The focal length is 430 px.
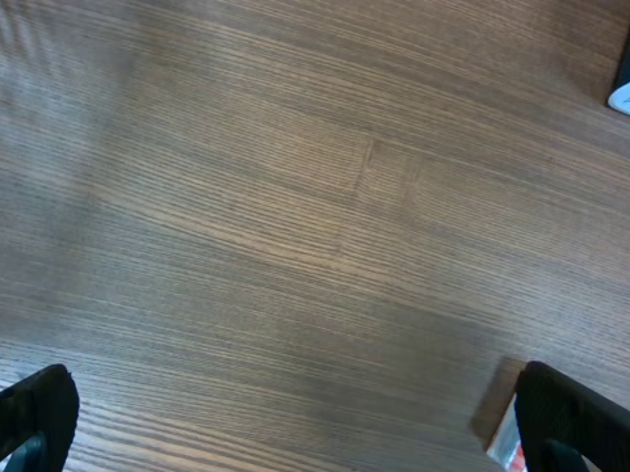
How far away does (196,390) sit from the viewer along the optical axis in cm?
27.9

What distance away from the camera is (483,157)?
31.2cm

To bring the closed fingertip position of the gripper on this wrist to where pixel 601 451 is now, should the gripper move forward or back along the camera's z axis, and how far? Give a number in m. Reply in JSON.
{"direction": "back", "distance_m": 0.022}

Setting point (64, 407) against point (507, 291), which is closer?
point (64, 407)

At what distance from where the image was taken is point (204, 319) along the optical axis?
279mm

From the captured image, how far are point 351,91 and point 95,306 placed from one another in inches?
8.74

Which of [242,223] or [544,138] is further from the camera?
[544,138]

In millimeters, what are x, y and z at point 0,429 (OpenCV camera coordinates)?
(-50, 31, 65)

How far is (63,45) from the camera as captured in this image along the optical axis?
10.30 inches

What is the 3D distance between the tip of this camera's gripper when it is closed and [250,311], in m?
0.194

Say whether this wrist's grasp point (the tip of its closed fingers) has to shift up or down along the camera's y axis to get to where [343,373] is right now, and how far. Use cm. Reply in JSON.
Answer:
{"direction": "down", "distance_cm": 6.1}

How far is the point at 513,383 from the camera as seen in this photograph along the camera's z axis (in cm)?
31.8

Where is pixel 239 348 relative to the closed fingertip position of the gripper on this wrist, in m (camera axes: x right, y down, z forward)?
(-0.046, 0.041, 0.189)

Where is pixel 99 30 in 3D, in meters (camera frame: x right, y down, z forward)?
(-0.138, -0.131, 0.265)

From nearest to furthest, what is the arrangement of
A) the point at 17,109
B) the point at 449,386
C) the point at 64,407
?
the point at 64,407, the point at 17,109, the point at 449,386

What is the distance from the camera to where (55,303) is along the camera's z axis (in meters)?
0.263

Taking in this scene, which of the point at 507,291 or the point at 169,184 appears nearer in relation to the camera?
the point at 169,184

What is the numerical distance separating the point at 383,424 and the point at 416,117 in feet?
0.715

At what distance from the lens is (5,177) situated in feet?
0.843

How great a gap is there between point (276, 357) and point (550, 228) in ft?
0.729

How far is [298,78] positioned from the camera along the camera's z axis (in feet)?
0.944

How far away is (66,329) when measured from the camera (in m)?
0.265

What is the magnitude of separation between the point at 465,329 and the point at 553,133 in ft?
0.524

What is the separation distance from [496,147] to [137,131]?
0.250 meters

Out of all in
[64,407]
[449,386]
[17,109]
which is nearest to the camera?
[64,407]

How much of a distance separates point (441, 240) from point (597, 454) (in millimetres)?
239

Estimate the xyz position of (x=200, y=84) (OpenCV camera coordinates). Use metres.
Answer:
(-0.076, -0.100, 0.277)
